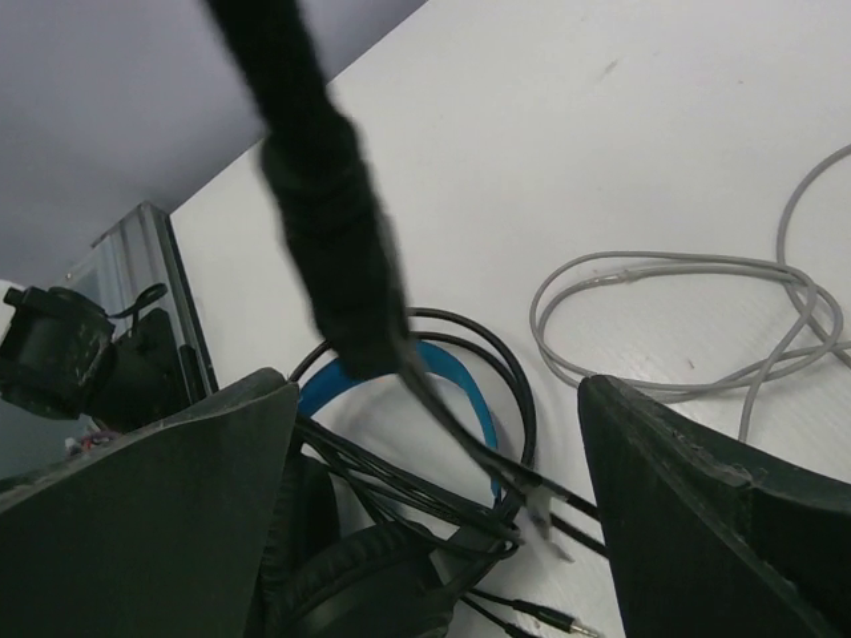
Should the end effector go left or right so it's aligned with the black headphones? Answer in a sentence.
Horizontally, the black headphones is offset from the gripper to the left.
From this vantage point, how far off is the black headphones? Answer in centimeters. Answer in a sentence.
The range from the camera to the black headphones is 26.5 cm.
